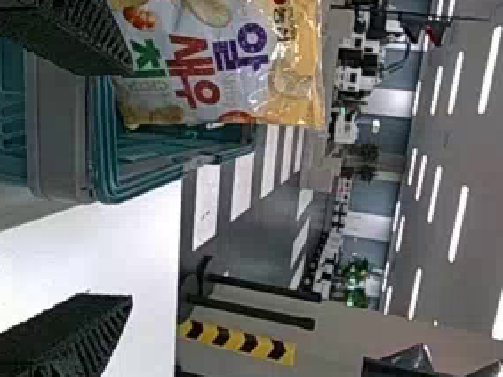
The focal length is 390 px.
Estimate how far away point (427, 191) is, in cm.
915.3
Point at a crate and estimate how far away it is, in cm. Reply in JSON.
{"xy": [43, 137], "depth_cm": 19.9}
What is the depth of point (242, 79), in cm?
38.4
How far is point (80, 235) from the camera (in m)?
0.43
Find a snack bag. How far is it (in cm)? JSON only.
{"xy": [221, 29], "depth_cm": 35.6}
